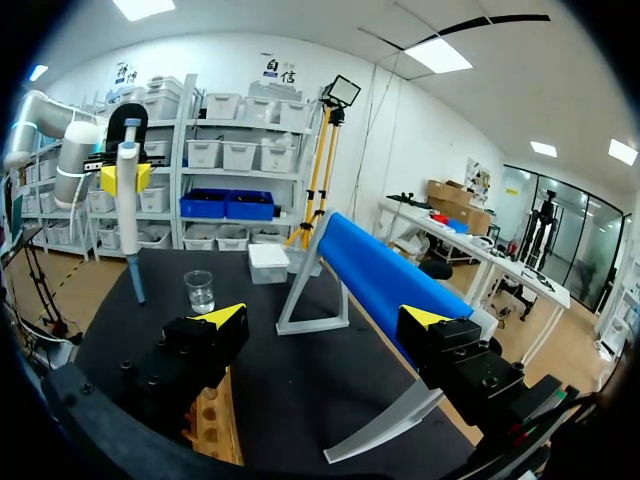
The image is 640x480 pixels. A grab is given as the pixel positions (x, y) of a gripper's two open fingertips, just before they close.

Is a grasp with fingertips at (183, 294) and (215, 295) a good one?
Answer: Yes

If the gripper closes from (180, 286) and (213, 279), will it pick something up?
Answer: Yes

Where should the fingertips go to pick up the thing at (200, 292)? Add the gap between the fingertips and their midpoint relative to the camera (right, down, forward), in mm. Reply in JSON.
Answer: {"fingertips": [[182, 291], [217, 286]], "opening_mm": 86, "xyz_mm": [-277, 122, 400]}

